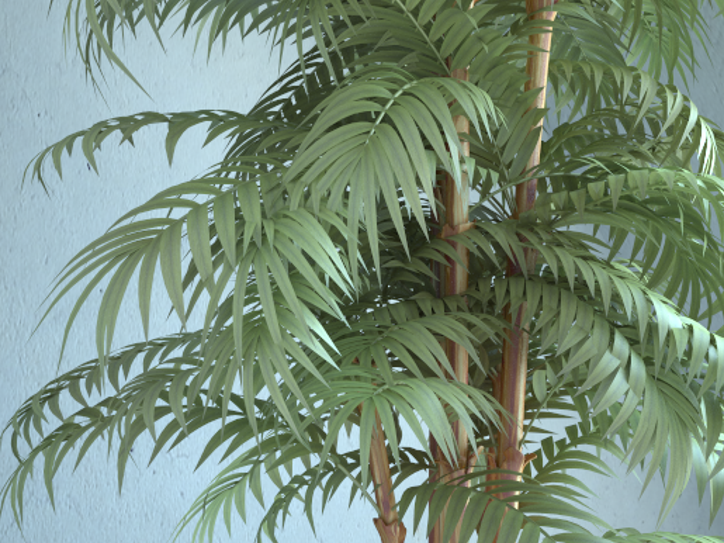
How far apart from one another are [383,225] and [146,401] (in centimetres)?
31

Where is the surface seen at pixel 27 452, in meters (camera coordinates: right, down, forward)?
(-0.59, 0.32, 2.18)

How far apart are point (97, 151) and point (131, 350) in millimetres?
999

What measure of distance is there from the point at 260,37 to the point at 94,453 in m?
0.85

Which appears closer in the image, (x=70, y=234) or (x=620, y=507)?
(x=70, y=234)

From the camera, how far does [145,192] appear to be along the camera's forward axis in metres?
2.29

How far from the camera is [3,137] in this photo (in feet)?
7.08

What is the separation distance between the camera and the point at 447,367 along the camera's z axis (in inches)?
44.5

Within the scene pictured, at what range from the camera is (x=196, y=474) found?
234cm

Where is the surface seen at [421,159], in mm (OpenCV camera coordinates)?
(51, -97, 1074)

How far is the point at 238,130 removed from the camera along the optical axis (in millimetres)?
1196

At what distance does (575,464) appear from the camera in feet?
4.61

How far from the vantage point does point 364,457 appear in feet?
3.41

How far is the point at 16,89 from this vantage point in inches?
85.4

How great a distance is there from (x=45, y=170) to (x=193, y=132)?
0.29 m

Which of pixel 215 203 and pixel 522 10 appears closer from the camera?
pixel 215 203

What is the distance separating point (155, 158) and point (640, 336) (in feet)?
4.35

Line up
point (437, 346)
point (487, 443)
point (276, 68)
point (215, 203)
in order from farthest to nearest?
1. point (276, 68)
2. point (487, 443)
3. point (437, 346)
4. point (215, 203)

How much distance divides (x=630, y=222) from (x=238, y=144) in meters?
0.48

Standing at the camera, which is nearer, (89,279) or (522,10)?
(522,10)

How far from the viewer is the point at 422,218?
1.06 meters

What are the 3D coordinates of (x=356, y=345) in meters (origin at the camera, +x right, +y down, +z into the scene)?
(-0.01, 0.07, 1.20)

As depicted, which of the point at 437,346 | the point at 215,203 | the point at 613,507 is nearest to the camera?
the point at 215,203
